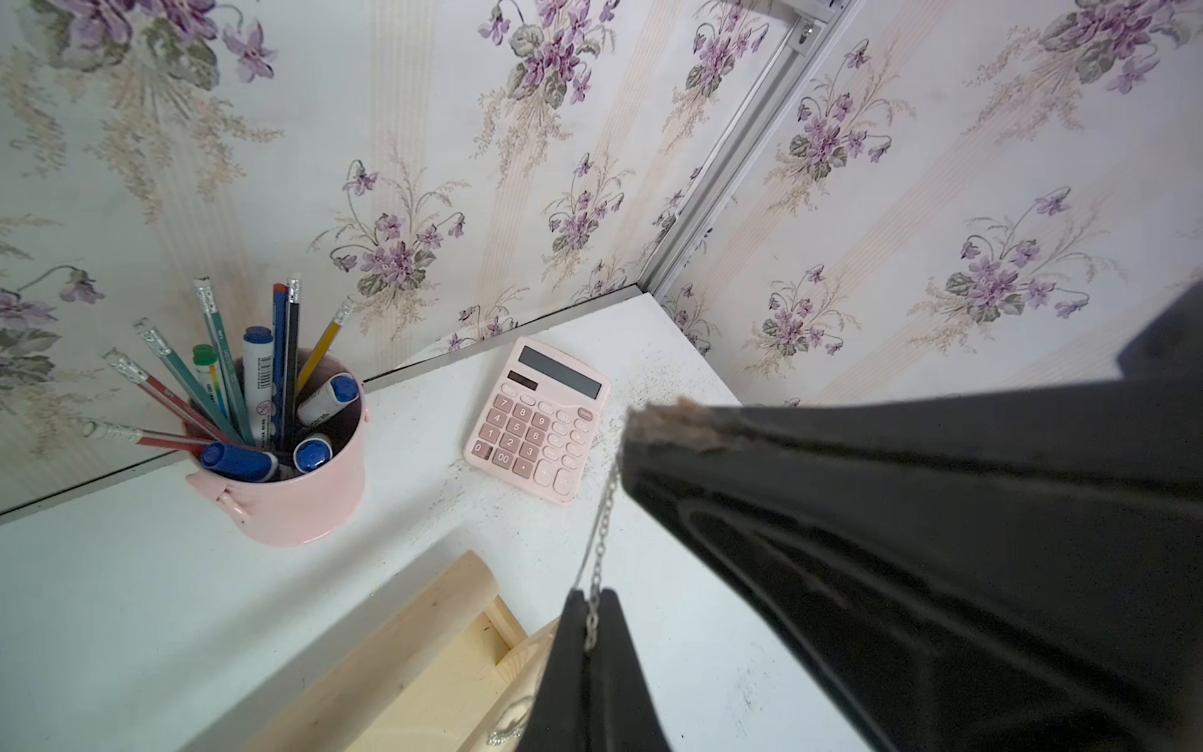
In this photo, of the pink cup and the pink calculator, the more distant one is the pink calculator.
The span of the pink calculator from edge to edge is 12 cm.
